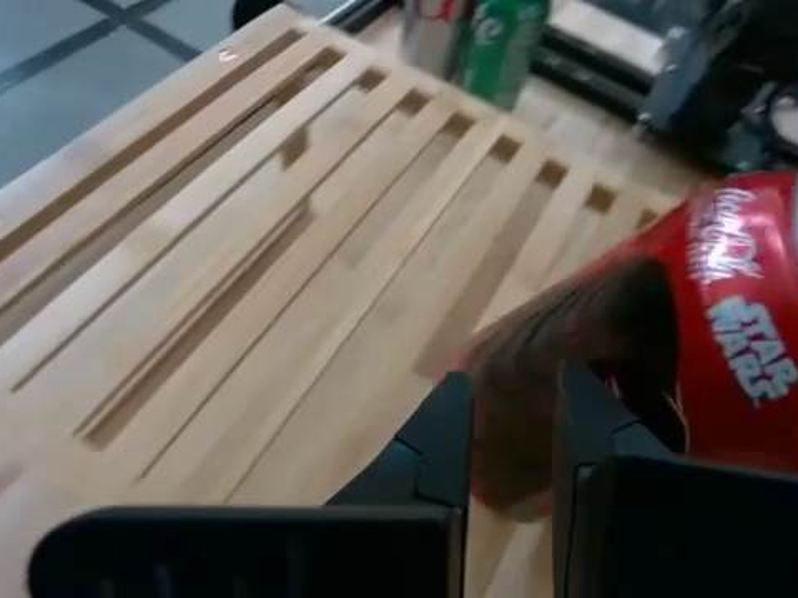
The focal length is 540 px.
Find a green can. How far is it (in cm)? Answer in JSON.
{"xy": [487, 75], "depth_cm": 50.3}
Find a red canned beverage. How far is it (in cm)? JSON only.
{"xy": [757, 323], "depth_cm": 9.1}
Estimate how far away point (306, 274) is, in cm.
22.0
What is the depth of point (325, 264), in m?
0.23
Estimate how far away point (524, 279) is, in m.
0.24
